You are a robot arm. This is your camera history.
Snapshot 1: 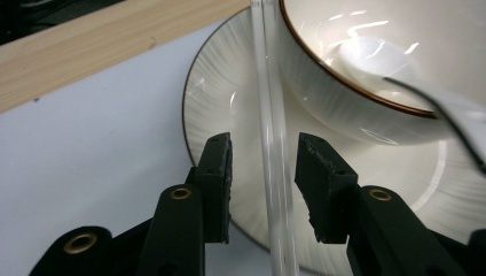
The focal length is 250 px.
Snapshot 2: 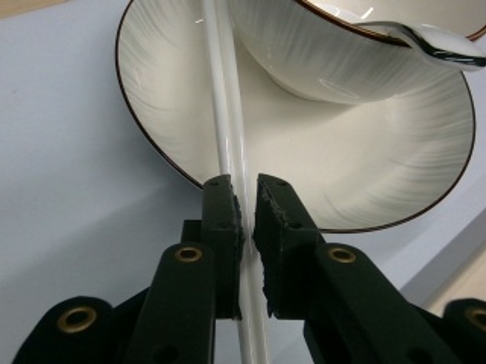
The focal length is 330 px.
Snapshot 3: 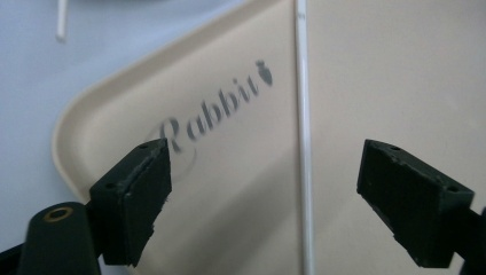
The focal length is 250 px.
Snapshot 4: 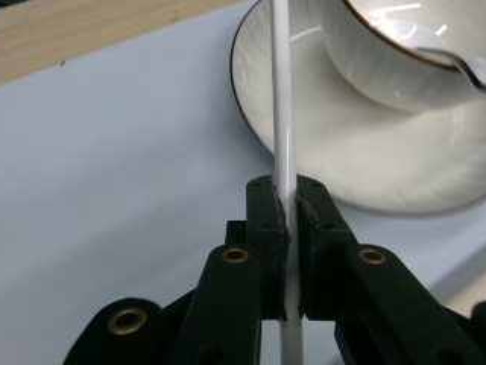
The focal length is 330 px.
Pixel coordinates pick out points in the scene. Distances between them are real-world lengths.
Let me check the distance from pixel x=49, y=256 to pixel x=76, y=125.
3.1in
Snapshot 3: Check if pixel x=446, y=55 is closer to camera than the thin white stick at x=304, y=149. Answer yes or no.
no
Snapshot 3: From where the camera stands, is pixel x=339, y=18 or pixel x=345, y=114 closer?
pixel x=345, y=114
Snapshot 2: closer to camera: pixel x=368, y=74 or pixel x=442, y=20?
pixel x=368, y=74
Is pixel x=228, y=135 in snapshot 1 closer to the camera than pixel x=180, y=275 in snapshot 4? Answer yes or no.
yes
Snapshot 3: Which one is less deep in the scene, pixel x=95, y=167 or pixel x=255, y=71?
pixel x=95, y=167
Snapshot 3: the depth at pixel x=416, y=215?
2.8in
